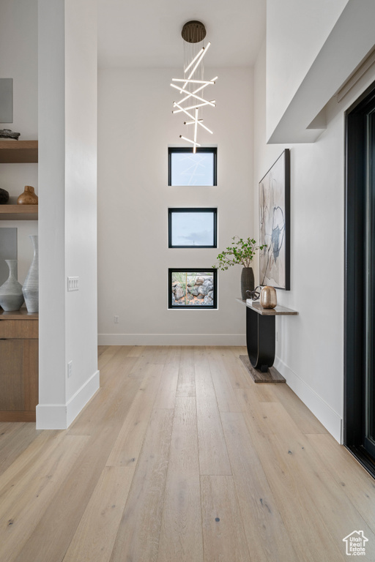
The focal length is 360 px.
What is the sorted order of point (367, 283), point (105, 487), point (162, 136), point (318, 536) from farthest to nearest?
1. point (162, 136)
2. point (367, 283)
3. point (105, 487)
4. point (318, 536)

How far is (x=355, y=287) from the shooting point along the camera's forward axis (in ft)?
6.81

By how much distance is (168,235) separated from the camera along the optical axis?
16.9 feet

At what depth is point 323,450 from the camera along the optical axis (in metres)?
2.08

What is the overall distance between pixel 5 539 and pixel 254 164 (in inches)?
190

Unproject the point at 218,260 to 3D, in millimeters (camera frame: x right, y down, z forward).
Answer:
(448, -290, 5148)

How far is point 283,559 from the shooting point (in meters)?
1.27

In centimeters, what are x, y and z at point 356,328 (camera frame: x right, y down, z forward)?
(98, 27, 207)

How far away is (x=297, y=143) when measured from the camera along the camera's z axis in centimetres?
263

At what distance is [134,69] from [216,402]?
4.66 metres

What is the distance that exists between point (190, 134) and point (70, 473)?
4.55m

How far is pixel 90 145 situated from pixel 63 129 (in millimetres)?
641

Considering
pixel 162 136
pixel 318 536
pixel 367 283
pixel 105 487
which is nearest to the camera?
pixel 318 536

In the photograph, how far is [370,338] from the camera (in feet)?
6.57

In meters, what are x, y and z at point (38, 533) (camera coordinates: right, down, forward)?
(-0.58, 0.99, 1.40)

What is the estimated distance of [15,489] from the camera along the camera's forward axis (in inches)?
66.6

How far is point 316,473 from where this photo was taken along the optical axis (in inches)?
72.5

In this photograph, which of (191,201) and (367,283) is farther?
(191,201)

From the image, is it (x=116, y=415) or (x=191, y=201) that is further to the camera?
(x=191, y=201)

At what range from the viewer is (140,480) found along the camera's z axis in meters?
1.77

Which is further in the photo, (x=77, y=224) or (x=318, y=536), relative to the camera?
(x=77, y=224)

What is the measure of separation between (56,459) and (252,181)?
428 centimetres

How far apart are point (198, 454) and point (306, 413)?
3.45 ft
